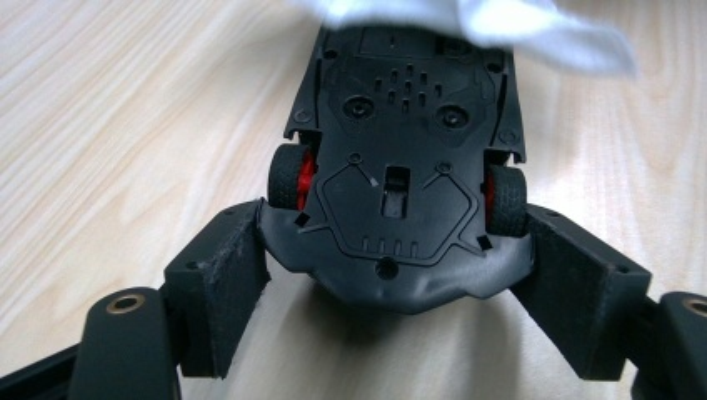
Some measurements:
| width (the black toy car at pixel column 394, row 212) | 5.8 centimetres |
